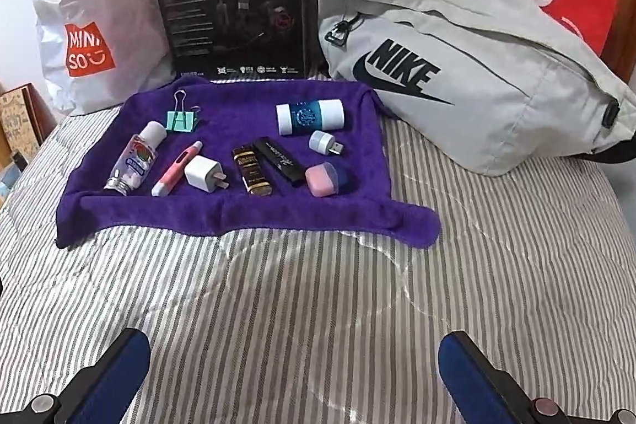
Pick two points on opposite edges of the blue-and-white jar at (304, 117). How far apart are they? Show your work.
Real size: about 7.7 cm
Edges: (277, 120), (345, 113)
Apparent size = sqrt((345 - 277)^2 + (120 - 113)^2) = 68 px
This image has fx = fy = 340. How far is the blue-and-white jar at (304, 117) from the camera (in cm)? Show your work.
Distance from the camera = focal length * real size / apparent size = 340 * 7.7 / 68 = 38.5 cm
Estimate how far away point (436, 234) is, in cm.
27.8
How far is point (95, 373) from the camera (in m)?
0.08
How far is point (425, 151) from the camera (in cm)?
37.0
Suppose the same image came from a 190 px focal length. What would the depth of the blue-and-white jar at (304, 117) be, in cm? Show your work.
Distance from the camera = focal length * real size / apparent size = 190 * 7.7 / 68 = 21.5 cm
